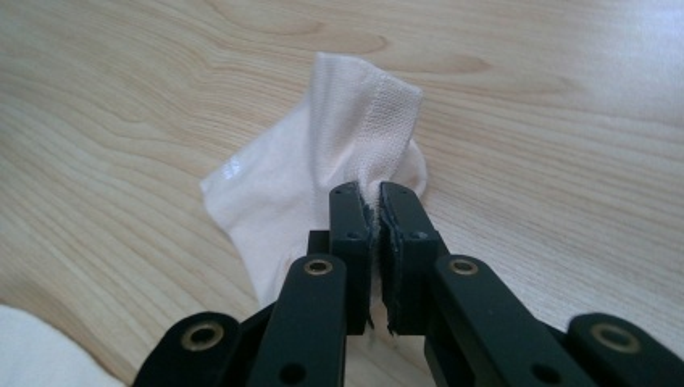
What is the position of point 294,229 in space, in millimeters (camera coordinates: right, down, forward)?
(-17, 13, 125)

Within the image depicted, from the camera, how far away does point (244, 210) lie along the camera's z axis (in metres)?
0.140

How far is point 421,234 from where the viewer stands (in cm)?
7.8

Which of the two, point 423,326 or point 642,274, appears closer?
point 423,326

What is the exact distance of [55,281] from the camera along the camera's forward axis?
0.533ft

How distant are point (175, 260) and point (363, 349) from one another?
0.089 m

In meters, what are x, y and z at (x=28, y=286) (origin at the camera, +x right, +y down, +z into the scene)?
(-0.149, 0.044, 0.165)

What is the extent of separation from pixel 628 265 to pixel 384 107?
92 mm

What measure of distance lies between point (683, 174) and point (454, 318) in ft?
0.372

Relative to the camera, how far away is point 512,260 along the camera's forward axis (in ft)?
0.388

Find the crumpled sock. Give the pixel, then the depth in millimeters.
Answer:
[323,170], 122 millimeters

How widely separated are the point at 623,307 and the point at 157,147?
207mm

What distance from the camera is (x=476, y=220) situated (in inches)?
5.00

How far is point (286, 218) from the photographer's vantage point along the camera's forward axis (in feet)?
0.419

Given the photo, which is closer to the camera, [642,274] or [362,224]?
[362,224]

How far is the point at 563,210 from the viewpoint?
121mm

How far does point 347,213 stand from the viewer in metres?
0.088

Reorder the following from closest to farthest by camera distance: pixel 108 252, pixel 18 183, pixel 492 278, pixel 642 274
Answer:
1. pixel 492 278
2. pixel 642 274
3. pixel 108 252
4. pixel 18 183
